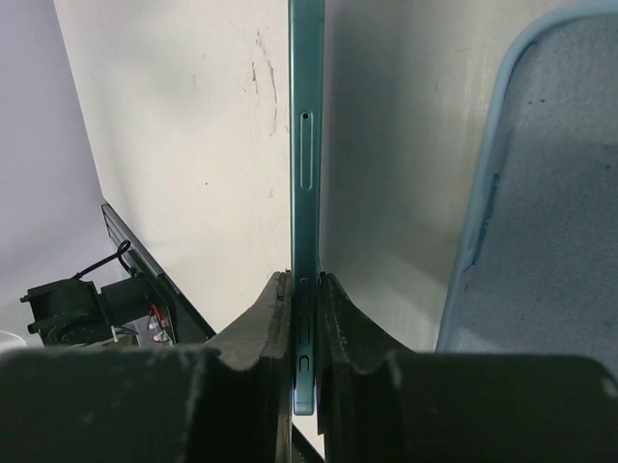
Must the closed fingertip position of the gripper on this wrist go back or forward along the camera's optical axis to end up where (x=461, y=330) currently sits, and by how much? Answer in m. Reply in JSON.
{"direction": "back", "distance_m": 0.028}

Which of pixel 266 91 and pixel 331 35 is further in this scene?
pixel 266 91

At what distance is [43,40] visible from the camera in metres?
0.598

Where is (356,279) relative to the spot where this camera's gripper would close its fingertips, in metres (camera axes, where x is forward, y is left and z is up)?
(0.012, -0.021, -0.002)

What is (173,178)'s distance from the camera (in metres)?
0.333

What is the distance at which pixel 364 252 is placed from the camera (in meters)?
0.154

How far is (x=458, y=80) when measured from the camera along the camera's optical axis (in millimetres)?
103

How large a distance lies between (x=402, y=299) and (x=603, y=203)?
0.242 ft

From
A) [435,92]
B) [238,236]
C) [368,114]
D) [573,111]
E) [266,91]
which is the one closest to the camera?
[573,111]

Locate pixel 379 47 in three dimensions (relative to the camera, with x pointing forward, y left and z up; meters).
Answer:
(0.122, -0.022, 0.061)

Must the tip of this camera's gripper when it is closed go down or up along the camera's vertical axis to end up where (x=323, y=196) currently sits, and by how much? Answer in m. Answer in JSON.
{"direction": "up", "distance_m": 0.035}

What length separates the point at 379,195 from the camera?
14.0 centimetres

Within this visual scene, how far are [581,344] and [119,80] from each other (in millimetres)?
445

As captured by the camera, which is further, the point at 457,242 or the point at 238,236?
the point at 238,236

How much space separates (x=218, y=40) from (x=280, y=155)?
77 mm

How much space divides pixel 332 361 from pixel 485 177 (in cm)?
6.9

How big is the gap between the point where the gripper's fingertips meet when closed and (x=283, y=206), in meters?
0.056

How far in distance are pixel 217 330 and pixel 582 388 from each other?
1.132ft

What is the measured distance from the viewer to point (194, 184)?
0.293 metres

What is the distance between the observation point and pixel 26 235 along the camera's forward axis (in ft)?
2.293

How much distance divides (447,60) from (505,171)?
0.035 metres

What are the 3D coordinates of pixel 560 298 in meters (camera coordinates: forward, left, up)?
(0.095, -0.064, -0.016)

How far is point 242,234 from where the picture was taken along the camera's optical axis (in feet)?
0.802

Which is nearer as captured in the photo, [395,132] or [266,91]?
[395,132]

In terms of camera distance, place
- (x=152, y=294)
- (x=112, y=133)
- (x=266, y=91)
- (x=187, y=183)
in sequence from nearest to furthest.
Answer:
(x=266, y=91), (x=187, y=183), (x=112, y=133), (x=152, y=294)

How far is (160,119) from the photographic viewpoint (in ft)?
1.041

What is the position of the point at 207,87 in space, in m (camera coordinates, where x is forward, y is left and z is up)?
(0.228, 0.063, 0.090)
